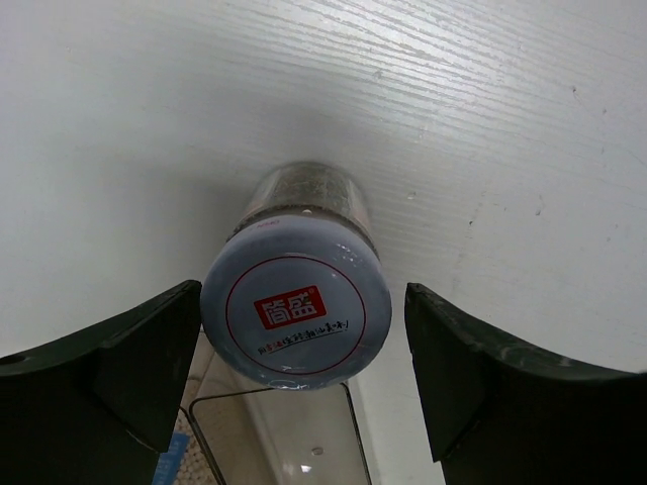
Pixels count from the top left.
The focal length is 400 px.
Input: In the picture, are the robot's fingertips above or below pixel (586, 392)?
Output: above
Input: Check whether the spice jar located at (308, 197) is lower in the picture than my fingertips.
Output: no
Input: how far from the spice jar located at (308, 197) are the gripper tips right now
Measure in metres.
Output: 0.04
